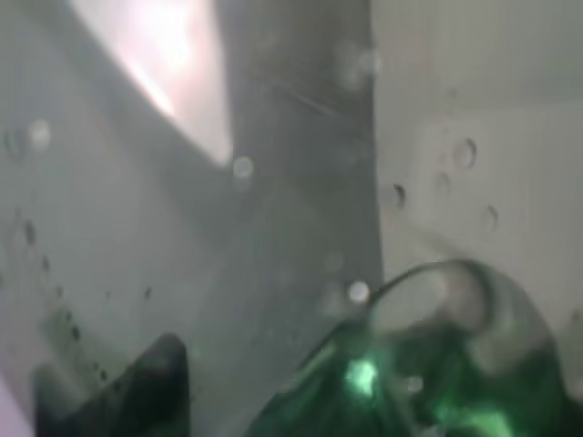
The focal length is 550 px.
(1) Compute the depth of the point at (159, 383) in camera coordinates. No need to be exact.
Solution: The camera is 10 cm from the point at (159, 383).
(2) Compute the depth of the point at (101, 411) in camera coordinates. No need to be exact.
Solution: The camera is 9 cm from the point at (101, 411).
